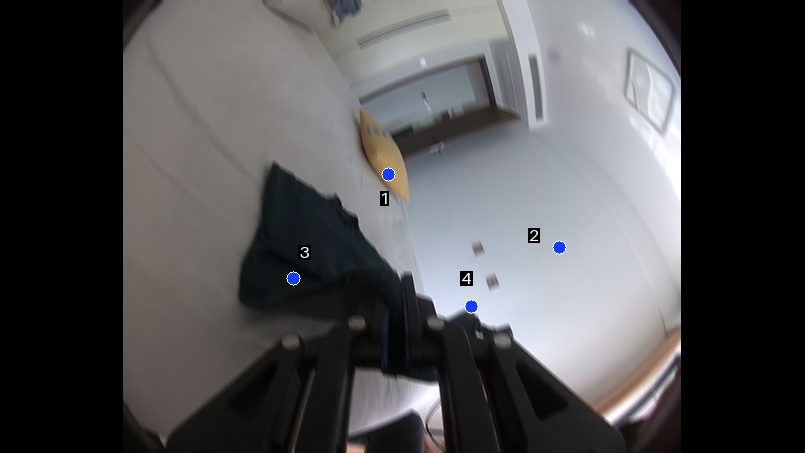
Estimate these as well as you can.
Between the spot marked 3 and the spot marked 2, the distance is 204 centimeters.
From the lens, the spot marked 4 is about 167 centimeters away.
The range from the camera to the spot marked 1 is 105 centimeters.
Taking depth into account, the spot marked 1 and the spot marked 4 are 132 centimeters apart.
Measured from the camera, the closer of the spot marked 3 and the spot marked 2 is the spot marked 3.
